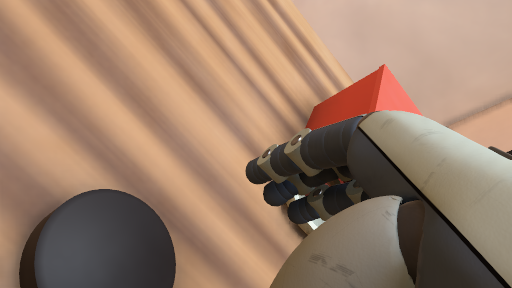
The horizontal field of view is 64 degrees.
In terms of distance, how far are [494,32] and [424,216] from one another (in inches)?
65.09

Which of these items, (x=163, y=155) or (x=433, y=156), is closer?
(x=433, y=156)

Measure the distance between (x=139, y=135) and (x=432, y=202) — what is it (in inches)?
7.93

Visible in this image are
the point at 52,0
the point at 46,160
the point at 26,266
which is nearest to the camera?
the point at 26,266

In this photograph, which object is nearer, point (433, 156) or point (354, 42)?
point (433, 156)

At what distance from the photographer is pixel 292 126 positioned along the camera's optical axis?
374mm

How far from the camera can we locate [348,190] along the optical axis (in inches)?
6.58

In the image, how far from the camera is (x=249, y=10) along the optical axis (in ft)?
1.331

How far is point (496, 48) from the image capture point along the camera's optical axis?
1486 millimetres

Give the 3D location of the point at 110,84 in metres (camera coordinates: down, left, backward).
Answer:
(-0.036, 0.087, -0.248)

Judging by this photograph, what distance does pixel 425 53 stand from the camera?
5.175 ft

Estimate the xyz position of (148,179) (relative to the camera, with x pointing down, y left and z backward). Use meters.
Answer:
(0.021, 0.062, -0.239)

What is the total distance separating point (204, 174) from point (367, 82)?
0.180 m

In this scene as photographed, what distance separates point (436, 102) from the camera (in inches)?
65.96

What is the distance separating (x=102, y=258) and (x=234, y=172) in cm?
13.0

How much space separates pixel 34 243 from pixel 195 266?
0.310 ft

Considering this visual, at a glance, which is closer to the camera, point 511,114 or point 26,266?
point 26,266

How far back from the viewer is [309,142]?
5.70 inches

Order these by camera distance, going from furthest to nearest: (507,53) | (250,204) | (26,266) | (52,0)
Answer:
1. (507,53)
2. (250,204)
3. (52,0)
4. (26,266)

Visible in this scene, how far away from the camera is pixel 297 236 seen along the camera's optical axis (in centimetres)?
31.5

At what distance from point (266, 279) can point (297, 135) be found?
0.147 metres

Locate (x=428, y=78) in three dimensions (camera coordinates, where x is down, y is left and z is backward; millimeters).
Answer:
(-258, -681, -1629)

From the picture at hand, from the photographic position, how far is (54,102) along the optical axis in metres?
0.217
